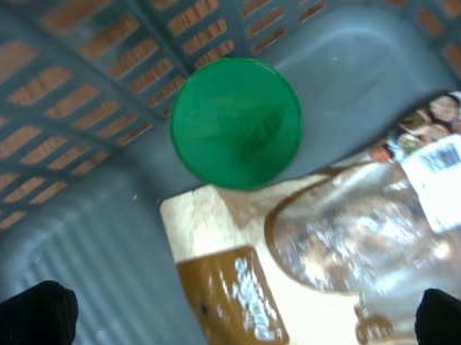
Query: How far should the hand move laterally to line up with the basket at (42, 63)? I need it in mm. A rough figure will do.
Result: Should be 77 mm to the left.
Query: How far past the fingertips, in the pointing direction, is the basket? I need it in mm. A rough figure will do.
Result: 71 mm forward.
Query: Give the up/down error between the gripper's forward axis and the basket, measured in the wrist camera view. I need it in mm. A rough figure will do.
Result: Roughly 51 mm up.
